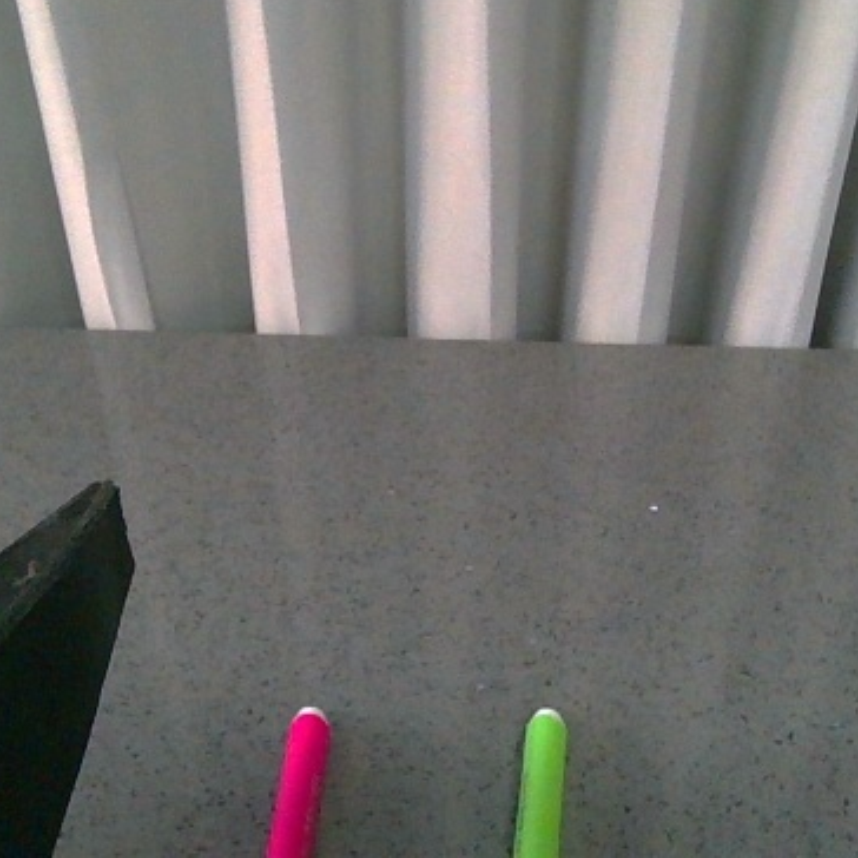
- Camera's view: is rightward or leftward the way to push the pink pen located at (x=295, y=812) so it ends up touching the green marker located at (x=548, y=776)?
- rightward
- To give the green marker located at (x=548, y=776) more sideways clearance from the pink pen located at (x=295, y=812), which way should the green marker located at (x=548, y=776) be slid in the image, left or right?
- right
